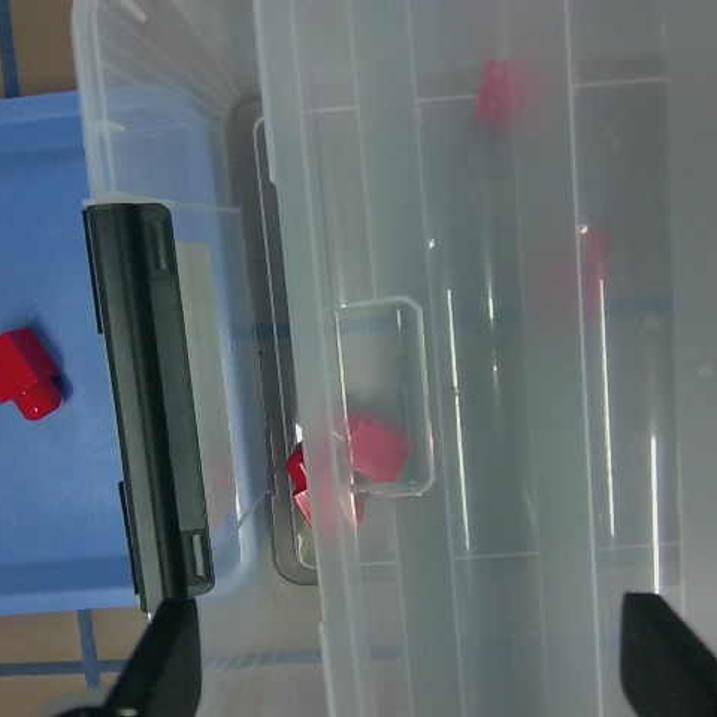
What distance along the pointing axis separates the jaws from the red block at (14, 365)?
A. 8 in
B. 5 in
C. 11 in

C

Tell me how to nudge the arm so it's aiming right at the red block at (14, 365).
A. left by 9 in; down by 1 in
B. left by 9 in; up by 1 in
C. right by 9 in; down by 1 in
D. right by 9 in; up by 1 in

B

